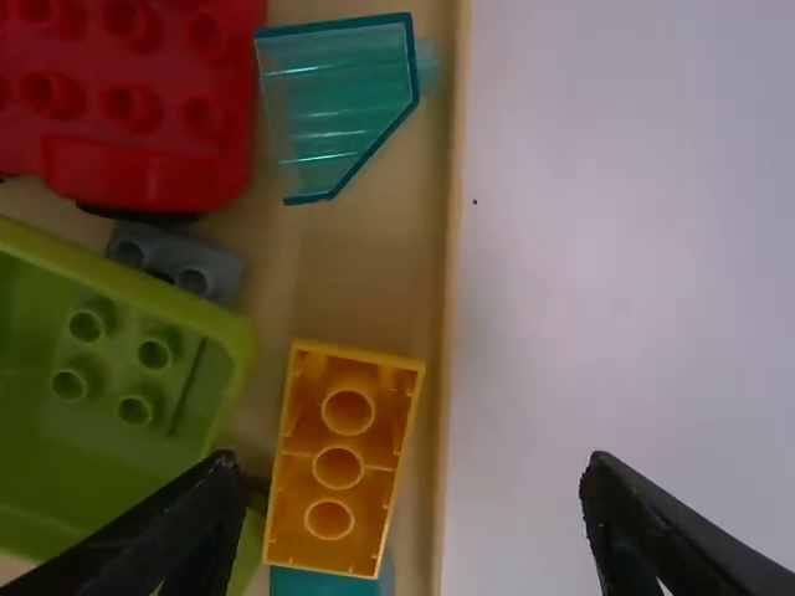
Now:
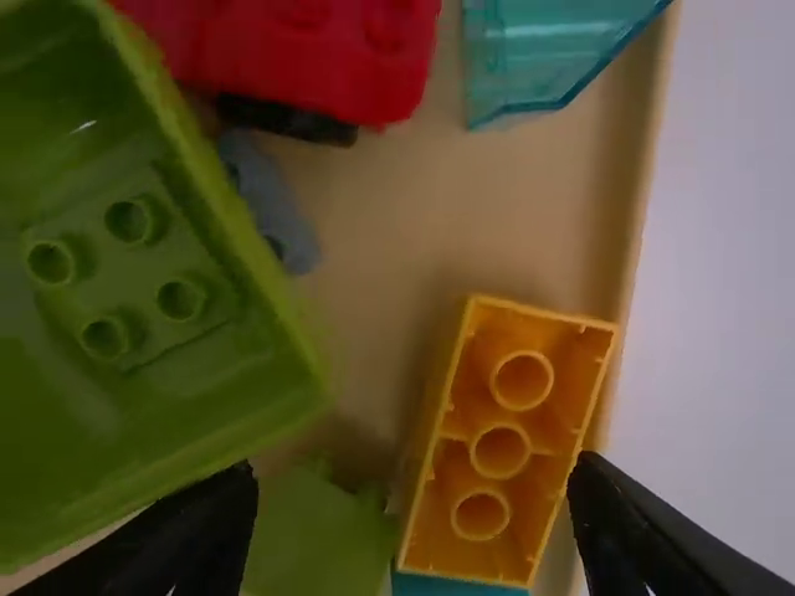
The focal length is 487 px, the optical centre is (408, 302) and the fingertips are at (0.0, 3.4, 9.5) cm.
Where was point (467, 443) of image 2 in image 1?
[310, 461]
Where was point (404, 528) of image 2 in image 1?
[264, 528]
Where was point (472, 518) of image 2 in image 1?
[322, 521]
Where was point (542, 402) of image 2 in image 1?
[368, 429]
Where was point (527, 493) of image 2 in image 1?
[368, 501]
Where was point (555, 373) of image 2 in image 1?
[376, 405]
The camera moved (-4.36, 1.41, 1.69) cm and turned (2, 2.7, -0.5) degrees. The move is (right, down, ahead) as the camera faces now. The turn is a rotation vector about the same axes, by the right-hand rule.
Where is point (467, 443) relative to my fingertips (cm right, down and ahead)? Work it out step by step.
In image 1: (310, 461)
Lens distortion: small
Corrected for the turn = (310, 461) rotated by (-2, -2.7, 0.5) degrees = (283, 481)
Parallax in x = 283 - 467 = -184 px
Pixels from centre = 283 - 408 = -125 px
Depth = (focal length * move right - pixels from centre * move ahead) / parallax = (487 * (-4.36) - (-125) * 1.69) / (-184) = (-2123.32 - (-211.25)) / (-184) = -1912.07 / (-184) = 10.4 cm
Right of the camera = (x - centre x) * depth / focal length = (467 - 408) * 10.4 / 487 = 1.3 cm
Down from the camera = (y - centre y) * depth / focal length = (443 - 302) * 10.4 / 487 = 3.0 cm
From the fingertips = (right, down, depth) - fingertips = (1.3, 3.0, 10.4) - (0.0, 3.4, 9.5) = (1.3, -0.4, 0.9) cm
If I closed now, would that point be between the fingertips? maybe
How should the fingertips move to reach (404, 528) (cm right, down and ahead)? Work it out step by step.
In image 1: (264, 528)
Lens distortion: small
Corrected for the turn = (264, 528) rotated by (-2, -2.7, 0.5) degrees = (234, 551)
Parallax in x = 234 - 404 = -170 px
Pixels from centre = 234 - 408 = -174 px
Depth = (focal length * move right - pixels from centre * move ahead) / parallax = (487 * (-4.36) - (-174) * 1.69) / (-170) = (-2123.32 - (-294.06)) / (-170) = -1829.26 / (-170) = 10.8 cm
Right of the camera = (x - centre x) * depth / focal length = (404 - 408) * 10.8 / 487 = -0.1 cm
Down from the camera = (y - centre y) * depth / focal length = (528 - 302) * 10.8 / 487 = 5.0 cm
From the fingertips = (right, down, depth) - fingertips = (-0.1, 5.0, 10.8) - (0.0, 3.4, 9.5) = (-0.1, 1.6, 1.3) cm
If I closed now, would that point be between the fingertips? no
